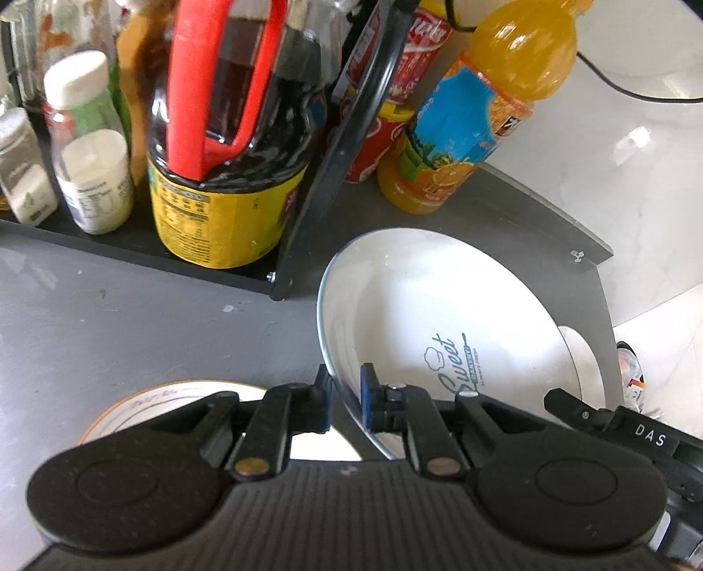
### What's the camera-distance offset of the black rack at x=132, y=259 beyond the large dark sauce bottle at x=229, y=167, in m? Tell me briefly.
Around 0.061 m, I think.

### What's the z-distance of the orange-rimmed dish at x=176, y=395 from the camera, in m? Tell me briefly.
The camera is 0.159 m from the orange-rimmed dish at x=176, y=395.

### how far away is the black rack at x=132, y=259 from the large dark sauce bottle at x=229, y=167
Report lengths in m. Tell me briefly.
0.122 m or so.

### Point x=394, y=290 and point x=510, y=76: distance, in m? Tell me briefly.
Somewhere around 0.182 m.

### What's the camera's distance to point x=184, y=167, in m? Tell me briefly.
The depth is 0.126 m.

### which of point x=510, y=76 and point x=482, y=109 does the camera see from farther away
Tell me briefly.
My answer is point x=482, y=109.

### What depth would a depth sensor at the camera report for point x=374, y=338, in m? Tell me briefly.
About 0.182 m.

